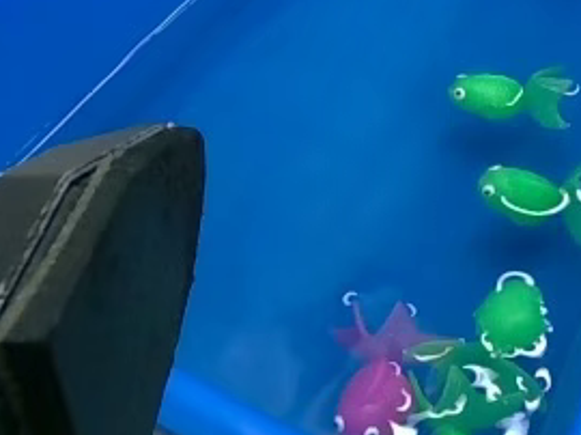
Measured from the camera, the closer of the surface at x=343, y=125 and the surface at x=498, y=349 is the surface at x=498, y=349.
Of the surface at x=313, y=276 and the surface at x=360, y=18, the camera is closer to the surface at x=313, y=276.
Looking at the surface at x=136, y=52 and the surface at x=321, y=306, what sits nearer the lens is the surface at x=321, y=306.
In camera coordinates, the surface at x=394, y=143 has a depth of 27 cm.
